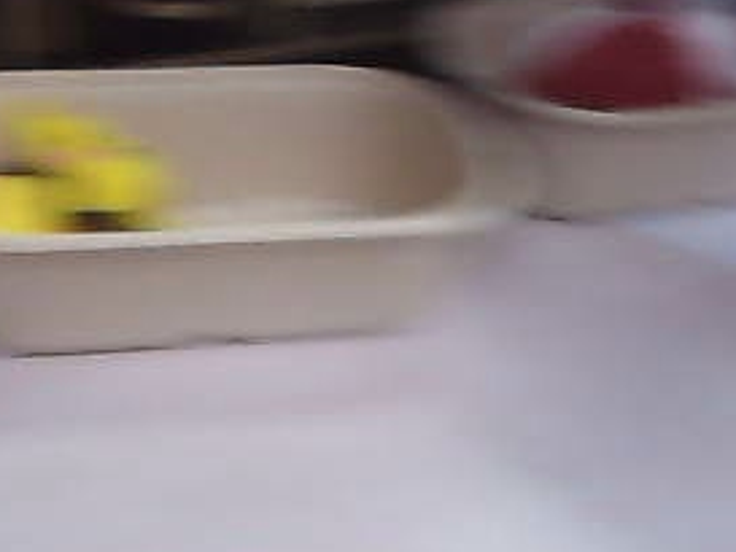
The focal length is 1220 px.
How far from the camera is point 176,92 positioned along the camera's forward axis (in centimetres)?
40.2

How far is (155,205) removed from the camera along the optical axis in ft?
1.242

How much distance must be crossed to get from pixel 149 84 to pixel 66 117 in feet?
0.099

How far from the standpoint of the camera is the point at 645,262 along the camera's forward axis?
1.404ft

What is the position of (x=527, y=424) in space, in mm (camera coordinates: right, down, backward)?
(44, 41, -344)

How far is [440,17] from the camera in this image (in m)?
0.464

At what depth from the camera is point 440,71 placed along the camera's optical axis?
43.8 centimetres

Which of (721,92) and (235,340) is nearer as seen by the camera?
(235,340)

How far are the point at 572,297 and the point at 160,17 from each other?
0.164 m

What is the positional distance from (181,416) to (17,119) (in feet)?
0.397

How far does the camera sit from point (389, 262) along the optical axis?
0.348 meters

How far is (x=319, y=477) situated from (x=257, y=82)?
0.153m

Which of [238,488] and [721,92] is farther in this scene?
[721,92]

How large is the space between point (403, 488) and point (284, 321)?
67 millimetres

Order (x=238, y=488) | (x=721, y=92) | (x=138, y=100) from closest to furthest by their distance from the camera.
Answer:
(x=238, y=488), (x=138, y=100), (x=721, y=92)

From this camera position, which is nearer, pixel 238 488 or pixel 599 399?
pixel 238 488

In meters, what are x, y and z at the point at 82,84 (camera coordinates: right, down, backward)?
(-0.092, -0.062, -0.391)

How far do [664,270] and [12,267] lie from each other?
222 millimetres

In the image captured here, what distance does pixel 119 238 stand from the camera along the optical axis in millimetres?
313

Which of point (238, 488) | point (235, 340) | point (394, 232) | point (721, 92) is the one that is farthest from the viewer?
point (721, 92)

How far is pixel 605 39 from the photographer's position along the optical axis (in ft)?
1.389

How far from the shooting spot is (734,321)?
1.315ft

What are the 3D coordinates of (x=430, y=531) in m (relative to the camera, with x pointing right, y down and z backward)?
(0.015, 0.064, -0.303)
